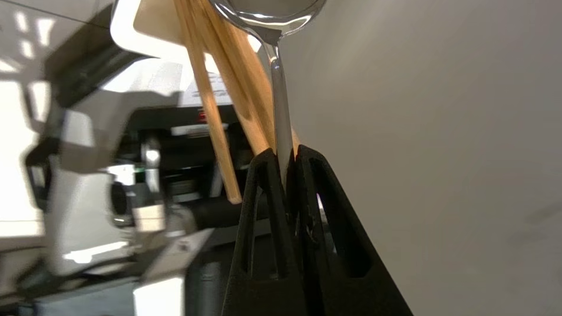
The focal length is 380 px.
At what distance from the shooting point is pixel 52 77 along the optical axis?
73.4 cm

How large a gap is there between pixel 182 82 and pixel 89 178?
9.54 inches

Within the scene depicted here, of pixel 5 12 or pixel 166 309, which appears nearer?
pixel 166 309

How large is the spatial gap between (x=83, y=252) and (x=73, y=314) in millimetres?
415

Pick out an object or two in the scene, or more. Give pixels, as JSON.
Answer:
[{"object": "chopstick", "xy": [231, 72]}]

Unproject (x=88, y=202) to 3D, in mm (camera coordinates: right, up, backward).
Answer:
(-356, -81, -678)

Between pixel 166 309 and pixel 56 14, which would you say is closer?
pixel 166 309

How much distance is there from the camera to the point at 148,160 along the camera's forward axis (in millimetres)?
730

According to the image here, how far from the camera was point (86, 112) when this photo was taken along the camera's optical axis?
57.0cm

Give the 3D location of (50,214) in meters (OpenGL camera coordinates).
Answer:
(-0.434, -0.107, -0.688)

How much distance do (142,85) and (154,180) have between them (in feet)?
0.836

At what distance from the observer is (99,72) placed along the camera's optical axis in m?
0.562

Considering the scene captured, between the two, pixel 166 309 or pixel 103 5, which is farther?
pixel 103 5

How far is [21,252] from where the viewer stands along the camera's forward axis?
39.85 inches

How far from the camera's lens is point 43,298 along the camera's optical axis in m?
0.370

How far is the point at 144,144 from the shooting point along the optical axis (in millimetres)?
701

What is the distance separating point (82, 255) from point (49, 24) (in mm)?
452

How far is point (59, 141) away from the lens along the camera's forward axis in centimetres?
60.2
